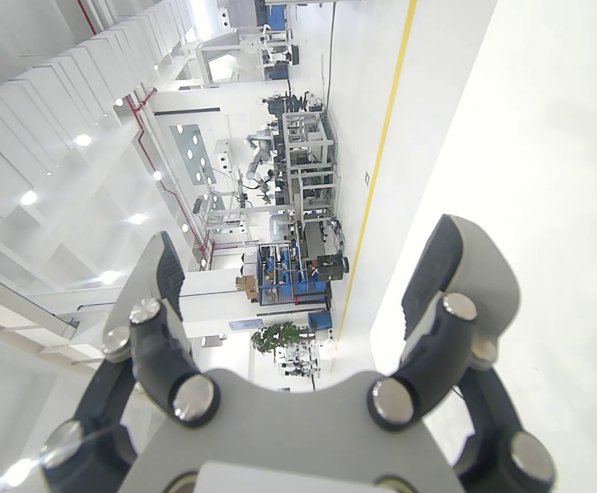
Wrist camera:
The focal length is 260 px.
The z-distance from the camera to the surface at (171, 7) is 474.1 cm.
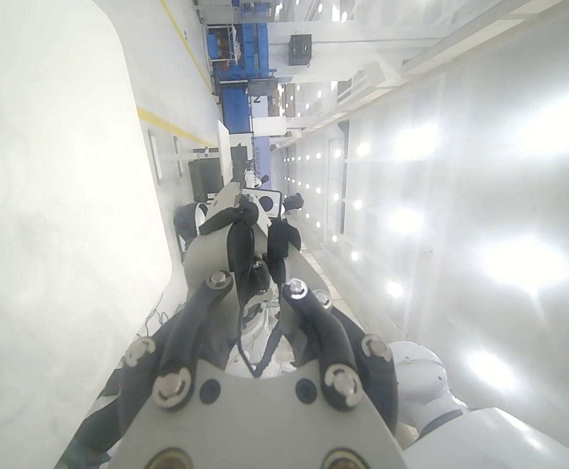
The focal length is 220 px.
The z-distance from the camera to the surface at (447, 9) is 388.3 cm.
